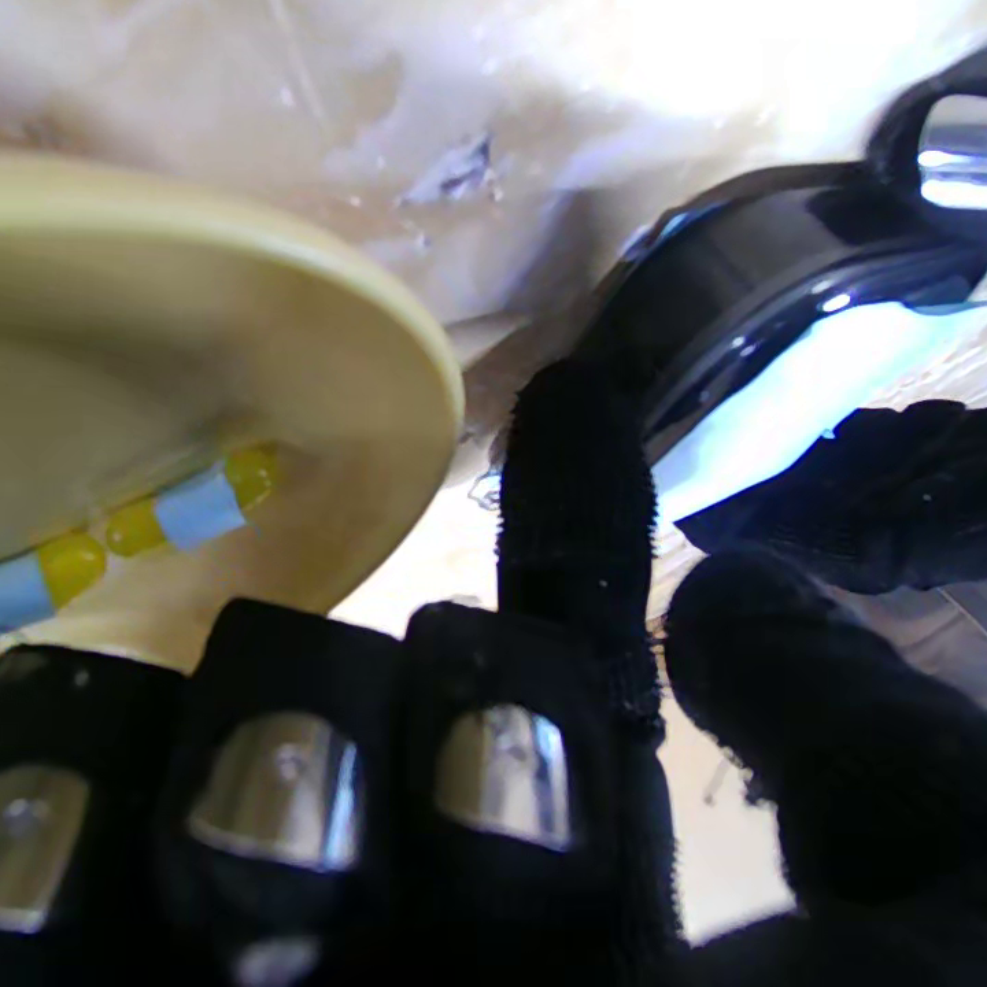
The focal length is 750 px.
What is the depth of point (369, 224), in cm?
7.7
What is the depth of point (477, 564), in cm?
20.8
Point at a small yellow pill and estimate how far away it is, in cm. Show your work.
Location: (198, 509)
Opposite edges: (113, 550), (277, 469)
Apparent size = √((277 − 113)² + (550 − 469)²) = 183 px
True size ≈ 2.3 cm
Depth = focal length × true size ÷ apparent size = 750 × 2.3 ÷ 183 = 9.4 cm
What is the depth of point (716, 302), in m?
0.101
